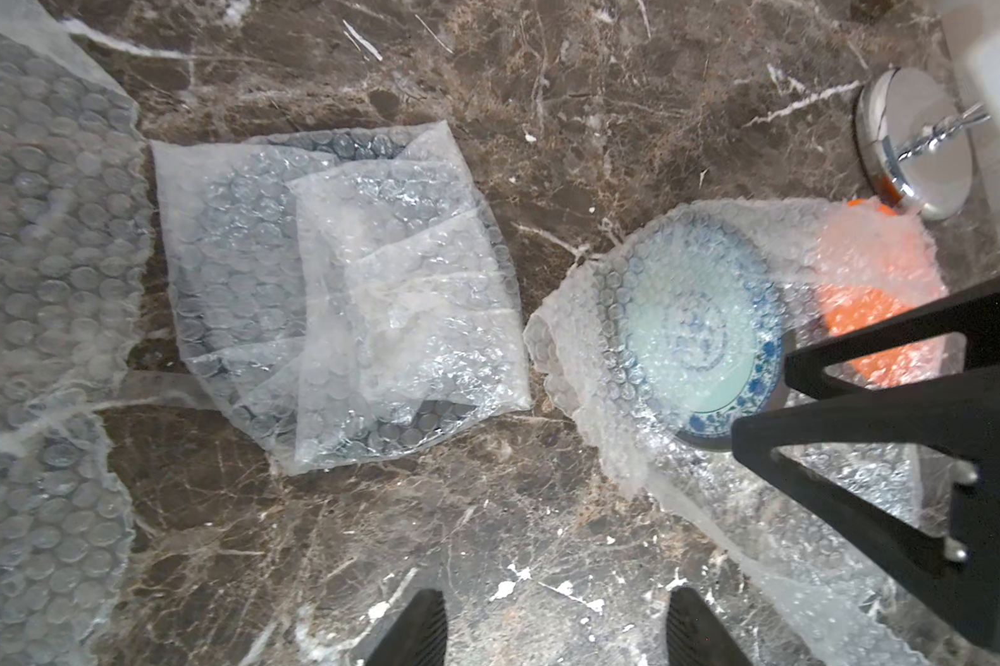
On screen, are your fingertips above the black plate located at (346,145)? No
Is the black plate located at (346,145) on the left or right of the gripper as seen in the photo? Left
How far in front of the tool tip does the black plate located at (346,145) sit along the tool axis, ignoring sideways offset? Roughly 16.8 centimeters
